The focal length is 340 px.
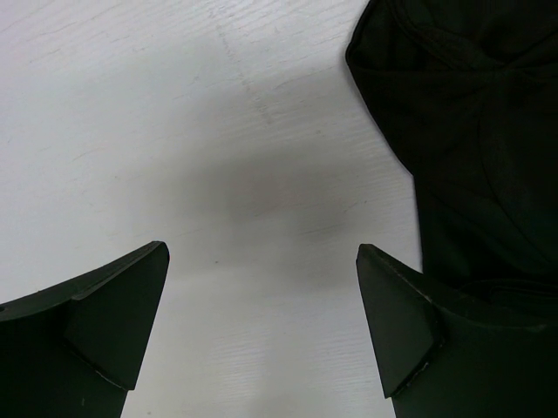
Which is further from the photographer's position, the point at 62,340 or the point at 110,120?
the point at 110,120

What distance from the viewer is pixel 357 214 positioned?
0.220 meters

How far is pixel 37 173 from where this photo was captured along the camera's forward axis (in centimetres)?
22.2

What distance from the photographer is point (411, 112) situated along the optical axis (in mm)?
180

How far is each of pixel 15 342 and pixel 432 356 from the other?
0.088 meters

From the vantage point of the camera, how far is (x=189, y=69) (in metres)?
0.184

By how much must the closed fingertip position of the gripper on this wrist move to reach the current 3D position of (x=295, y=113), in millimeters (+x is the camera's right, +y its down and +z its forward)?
(18, -72, 42)

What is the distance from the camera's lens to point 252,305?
26.5 cm

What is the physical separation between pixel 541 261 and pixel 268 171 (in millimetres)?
177

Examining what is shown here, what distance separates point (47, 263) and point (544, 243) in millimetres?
339

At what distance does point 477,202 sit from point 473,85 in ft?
0.225

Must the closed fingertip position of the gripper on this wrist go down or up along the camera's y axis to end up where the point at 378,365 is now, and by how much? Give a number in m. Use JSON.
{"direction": "down", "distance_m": 0.037}

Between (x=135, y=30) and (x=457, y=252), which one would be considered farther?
(x=457, y=252)

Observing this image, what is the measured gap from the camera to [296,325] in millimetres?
273

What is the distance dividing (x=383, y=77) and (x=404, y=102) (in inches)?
0.74

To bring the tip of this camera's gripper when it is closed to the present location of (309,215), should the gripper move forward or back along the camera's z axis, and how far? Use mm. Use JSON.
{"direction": "forward", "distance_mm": 74}

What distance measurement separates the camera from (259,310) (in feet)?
0.878

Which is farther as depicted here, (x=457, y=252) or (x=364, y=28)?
(x=457, y=252)

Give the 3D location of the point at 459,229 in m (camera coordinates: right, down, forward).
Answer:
(0.117, 0.011, 0.213)

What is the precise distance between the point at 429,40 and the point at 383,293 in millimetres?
128

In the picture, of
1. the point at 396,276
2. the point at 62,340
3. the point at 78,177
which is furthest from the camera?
the point at 78,177

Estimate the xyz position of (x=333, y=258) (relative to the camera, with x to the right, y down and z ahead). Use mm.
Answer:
(42, 32, 238)

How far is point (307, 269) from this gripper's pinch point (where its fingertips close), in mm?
103

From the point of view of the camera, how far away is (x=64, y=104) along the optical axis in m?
0.198

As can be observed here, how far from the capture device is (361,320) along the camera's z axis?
0.871ft

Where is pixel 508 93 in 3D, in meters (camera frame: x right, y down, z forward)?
(0.120, -0.060, 0.172)

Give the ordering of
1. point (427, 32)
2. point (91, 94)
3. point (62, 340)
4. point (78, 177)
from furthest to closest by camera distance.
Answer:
1. point (78, 177)
2. point (91, 94)
3. point (427, 32)
4. point (62, 340)
